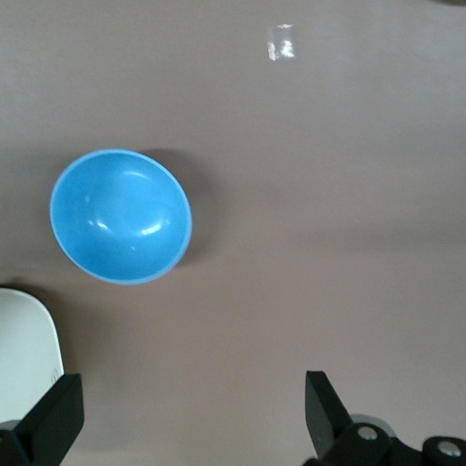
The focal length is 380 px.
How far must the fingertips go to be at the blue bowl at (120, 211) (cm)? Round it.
27
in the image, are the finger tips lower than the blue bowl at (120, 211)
yes
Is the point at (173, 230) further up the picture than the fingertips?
yes
